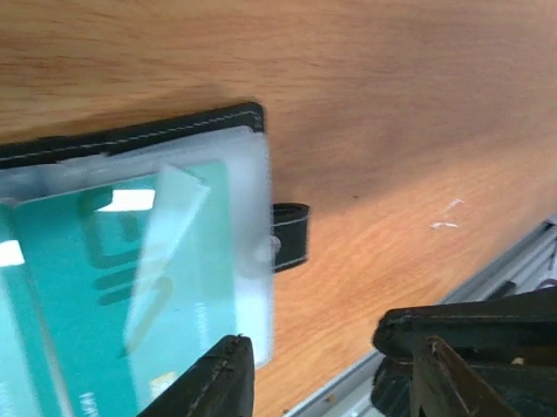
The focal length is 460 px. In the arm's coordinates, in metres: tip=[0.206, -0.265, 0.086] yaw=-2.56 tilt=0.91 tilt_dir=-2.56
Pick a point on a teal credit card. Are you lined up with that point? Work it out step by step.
Teal credit card: pixel (130, 260)
Spot straight below the gripper: (155, 254)
Offset right in the image ~ -0.007 m
Offset up in the image ~ 0.001 m
Image right, in the arm's axes = (cos(yaw), sin(yaw)) = (cos(-2.56), sin(-2.56)) = (-0.836, -0.549)
Image up, in the arm's axes = (-sin(yaw), cos(yaw)) = (0.549, -0.836)
Move = offset right * image right + offset up * image up = -0.007 * (-0.836, -0.549) + 0.001 * (0.549, -0.836) = (0.006, 0.003) m
Target = tip + move = (0.206, -0.265) + (0.006, 0.003) = (0.212, -0.262) m
Distance to move = sqrt(0.006**2 + 0.003**2) = 0.007 m
Lined up (within 0.02 m)? 0.007 < 0.02, so yes
